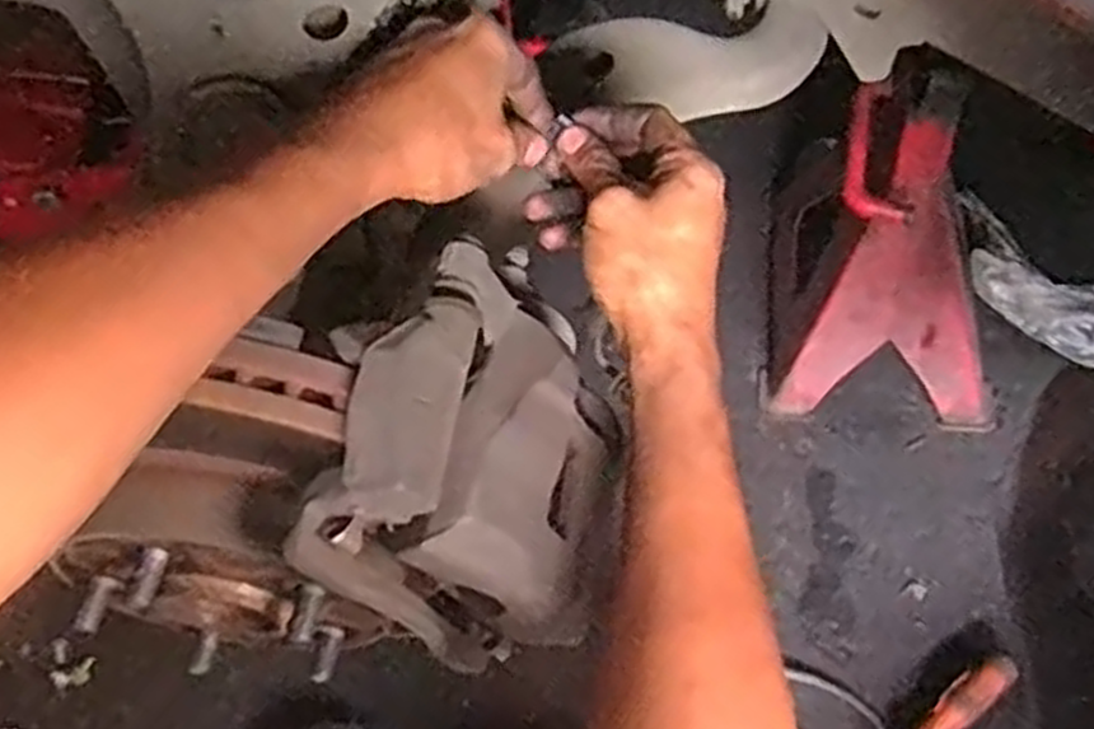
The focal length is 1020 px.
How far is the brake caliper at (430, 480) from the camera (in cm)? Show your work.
Edge pixels: (525, 251), (378, 613)
True size ~ 16.8 cm
Size in the image = sqrt((525 - 378)**2 + (613 - 251)**2) = 391 px
Depth = focal length * true size / size in the image = 1020 * 16.8 / 391 = 43.8 cm
